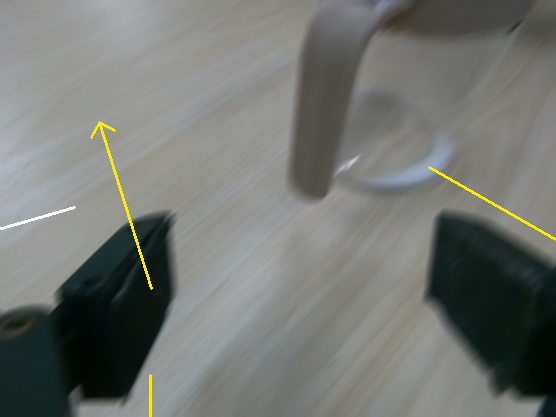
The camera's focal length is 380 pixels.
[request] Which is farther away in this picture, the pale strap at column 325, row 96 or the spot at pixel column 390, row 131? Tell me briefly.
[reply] The spot at pixel column 390, row 131, by depth.
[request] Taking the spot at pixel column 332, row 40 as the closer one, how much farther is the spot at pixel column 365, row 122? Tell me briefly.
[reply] The spot at pixel column 365, row 122 sits 105 millimeters further back.
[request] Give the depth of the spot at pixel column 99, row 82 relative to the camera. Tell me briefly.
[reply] It's about 231 millimeters away.
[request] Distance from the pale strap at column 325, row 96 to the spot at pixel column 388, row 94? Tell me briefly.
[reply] ~127 millimeters
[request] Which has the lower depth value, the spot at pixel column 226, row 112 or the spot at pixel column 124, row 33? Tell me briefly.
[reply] Going with the spot at pixel column 226, row 112.
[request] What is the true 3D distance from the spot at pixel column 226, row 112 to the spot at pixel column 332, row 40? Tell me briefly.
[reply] approx 121 millimeters
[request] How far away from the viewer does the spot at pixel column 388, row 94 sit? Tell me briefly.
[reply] 223 millimeters or so.
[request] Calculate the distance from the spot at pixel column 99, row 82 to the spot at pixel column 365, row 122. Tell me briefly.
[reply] Roughly 163 millimeters.
